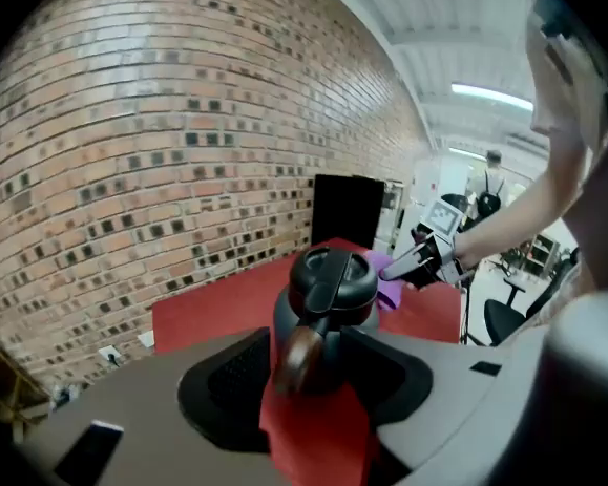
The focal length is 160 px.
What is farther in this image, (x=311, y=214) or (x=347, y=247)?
(x=311, y=214)

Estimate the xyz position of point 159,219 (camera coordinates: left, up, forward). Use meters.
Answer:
(0.513, 0.084, 0.442)

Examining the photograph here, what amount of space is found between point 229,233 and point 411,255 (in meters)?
0.666

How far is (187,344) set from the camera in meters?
0.245

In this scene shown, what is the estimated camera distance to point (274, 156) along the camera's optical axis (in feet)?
2.224

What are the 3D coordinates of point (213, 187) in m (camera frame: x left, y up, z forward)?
(0.348, 0.216, 0.546)

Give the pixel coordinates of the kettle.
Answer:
(325, 298)

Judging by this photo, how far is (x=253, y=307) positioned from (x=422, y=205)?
1.778 meters

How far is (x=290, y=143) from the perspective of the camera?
2.310 ft

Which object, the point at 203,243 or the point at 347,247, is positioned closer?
the point at 203,243

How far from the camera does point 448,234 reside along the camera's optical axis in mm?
222

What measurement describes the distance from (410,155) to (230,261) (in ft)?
10.023

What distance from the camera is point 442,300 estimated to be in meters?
0.395

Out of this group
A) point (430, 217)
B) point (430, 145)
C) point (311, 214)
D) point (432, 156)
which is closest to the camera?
point (430, 217)

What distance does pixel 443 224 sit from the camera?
22.8cm

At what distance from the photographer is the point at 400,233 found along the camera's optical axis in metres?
1.550

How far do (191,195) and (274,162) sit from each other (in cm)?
39.2

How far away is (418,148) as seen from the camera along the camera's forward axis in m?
2.531
